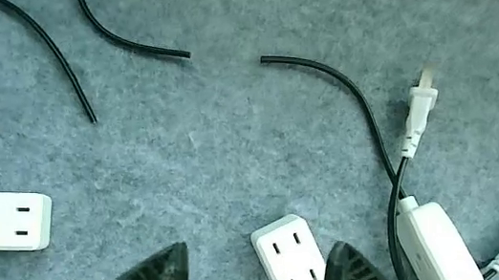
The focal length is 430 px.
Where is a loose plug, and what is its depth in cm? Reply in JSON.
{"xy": [422, 104], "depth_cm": 24.7}
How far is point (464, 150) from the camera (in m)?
0.267
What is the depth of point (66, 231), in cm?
24.9
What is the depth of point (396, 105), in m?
0.267
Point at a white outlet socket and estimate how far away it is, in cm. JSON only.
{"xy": [291, 265], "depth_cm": 23.6}
